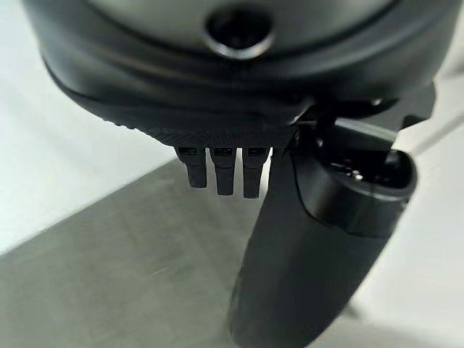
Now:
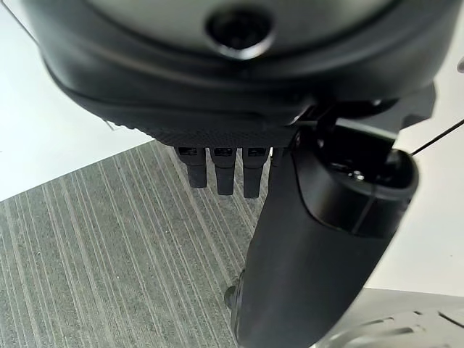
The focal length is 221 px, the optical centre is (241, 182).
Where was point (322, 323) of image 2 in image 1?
on the gripper
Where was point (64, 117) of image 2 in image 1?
[65, 159]
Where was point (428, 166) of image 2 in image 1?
[450, 156]
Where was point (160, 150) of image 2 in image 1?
[163, 177]
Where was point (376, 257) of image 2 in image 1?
on the gripper
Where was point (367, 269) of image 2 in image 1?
on the gripper
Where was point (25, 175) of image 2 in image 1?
[32, 223]
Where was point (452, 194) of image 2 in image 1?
out of view
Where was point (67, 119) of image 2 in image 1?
[69, 161]
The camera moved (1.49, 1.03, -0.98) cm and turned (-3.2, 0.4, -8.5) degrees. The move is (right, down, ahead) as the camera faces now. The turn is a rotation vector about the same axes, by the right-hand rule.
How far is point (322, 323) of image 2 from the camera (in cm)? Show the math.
In image 1: it moves with the camera, so can't triangulate
Depth: about 7.4 cm
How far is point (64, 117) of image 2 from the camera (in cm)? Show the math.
In image 1: (65, 159)
Lens distortion: small
Corrected for the turn = (65, 159) rotated by (3.2, -0.4, 8.5) degrees = (67, 120)
Disparity in x = 67 - 64 = 3 px, too small to triangulate
Depth: about 49.9 cm
